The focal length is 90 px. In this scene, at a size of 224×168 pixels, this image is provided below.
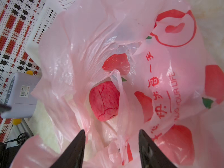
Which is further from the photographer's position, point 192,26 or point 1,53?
point 1,53

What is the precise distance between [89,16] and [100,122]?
0.202 meters

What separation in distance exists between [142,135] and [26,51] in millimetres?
491

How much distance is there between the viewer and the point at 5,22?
1.521 ft

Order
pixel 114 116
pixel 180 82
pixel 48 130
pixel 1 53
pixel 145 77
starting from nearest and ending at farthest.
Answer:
pixel 180 82 → pixel 145 77 → pixel 114 116 → pixel 48 130 → pixel 1 53

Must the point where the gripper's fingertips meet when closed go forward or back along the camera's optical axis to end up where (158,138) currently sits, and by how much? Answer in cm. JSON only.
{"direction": "forward", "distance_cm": 4.0}

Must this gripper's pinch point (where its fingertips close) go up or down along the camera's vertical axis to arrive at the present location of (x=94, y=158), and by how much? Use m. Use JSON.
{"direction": "down", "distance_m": 0.099}

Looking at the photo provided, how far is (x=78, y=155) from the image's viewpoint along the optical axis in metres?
0.073

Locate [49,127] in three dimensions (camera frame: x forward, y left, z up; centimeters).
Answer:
(33.5, 22.7, -14.8)

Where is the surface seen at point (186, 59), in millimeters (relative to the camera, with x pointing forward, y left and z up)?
(122, -94, 29)

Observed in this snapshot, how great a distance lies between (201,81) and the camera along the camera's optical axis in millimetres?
121

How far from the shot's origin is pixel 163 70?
12.7 centimetres

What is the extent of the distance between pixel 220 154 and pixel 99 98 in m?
0.181

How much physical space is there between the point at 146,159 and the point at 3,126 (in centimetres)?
82.0

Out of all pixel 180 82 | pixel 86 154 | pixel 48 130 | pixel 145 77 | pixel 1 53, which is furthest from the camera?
pixel 1 53

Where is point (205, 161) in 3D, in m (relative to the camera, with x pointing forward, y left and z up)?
(0.128, -0.123, -0.095)

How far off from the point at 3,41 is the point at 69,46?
63.4 cm

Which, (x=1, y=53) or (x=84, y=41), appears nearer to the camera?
(x=84, y=41)

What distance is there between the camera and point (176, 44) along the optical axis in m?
0.124

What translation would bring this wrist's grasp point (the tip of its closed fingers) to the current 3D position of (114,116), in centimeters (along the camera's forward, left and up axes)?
(9.4, -0.8, -0.9)

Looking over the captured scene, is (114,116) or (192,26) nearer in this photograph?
(192,26)

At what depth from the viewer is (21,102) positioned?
398 mm

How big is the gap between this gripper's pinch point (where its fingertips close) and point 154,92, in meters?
0.084

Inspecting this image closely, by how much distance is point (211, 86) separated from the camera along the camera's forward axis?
123mm

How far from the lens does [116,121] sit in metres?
0.210

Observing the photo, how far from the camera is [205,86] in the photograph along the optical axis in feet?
0.400

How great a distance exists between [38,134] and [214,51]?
0.553 metres
